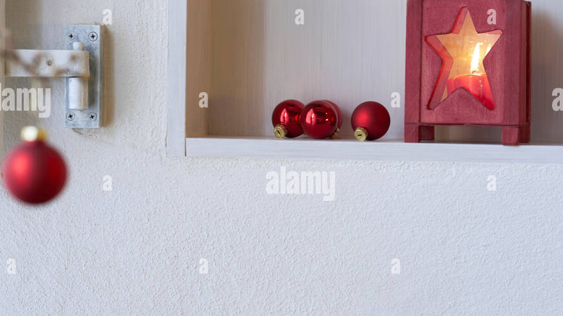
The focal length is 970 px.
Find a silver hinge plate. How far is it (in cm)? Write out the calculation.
Pixel: (95, 77)
Edges: (87, 129), (88, 24)
Span in pixels = √((88 − 87)² + (129 − 24)²) = 105 px
Physical span ≈ 10.7 cm
Depth = focal length × physical span / span in pixels = 970 × 10.7 / 105 = 98.8 cm
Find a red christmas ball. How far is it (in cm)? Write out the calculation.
Pixel: (34, 169)
Edges: (31, 127), (37, 204)
Span in pixels = √((37 − 31)² + (204 − 127)²) = 77 px
Physical span ≈ 5.4 cm
Depth = focal length × physical span / span in pixels = 970 × 5.4 / 77 = 68.0 cm
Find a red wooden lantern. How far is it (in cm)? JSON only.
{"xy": [467, 66], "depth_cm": 94.3}
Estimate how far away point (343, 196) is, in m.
1.001
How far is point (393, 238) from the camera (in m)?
1.000
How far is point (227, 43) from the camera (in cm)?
104.5
